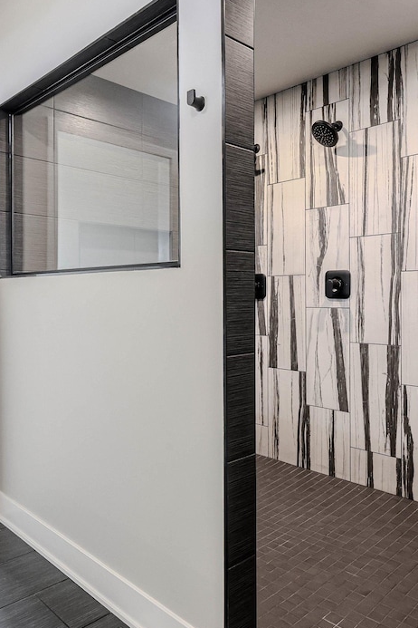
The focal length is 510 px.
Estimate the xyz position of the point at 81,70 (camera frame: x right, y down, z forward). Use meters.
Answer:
(-0.52, -0.99, 2.16)

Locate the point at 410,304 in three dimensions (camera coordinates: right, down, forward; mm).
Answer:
(1025, -44, 2611)

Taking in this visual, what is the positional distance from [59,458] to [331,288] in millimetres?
1718

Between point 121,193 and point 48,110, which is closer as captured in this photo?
point 121,193

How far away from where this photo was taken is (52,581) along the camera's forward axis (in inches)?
81.3

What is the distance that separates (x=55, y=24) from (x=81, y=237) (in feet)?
2.98

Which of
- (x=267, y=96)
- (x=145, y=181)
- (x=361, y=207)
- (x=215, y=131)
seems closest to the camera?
(x=215, y=131)

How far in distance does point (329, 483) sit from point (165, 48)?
233cm

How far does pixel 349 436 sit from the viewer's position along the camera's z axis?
2.88m

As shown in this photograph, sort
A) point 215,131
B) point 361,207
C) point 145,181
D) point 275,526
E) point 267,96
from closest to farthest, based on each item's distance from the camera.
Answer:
1. point 215,131
2. point 145,181
3. point 275,526
4. point 361,207
5. point 267,96

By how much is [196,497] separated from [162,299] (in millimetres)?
624

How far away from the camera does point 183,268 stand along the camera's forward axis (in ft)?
5.17

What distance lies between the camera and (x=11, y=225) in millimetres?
2676

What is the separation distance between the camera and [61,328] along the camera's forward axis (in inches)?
85.9

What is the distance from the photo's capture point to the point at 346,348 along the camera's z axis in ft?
9.52

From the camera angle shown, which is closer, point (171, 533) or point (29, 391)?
point (171, 533)

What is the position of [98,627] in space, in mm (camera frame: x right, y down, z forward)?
(-391, 1104, 1772)

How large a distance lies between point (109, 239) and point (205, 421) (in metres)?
0.83

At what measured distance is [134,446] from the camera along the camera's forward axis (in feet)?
5.86

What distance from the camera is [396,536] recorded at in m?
2.23

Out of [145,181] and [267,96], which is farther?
[267,96]

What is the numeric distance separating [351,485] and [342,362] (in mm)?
688

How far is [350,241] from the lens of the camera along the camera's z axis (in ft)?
9.46
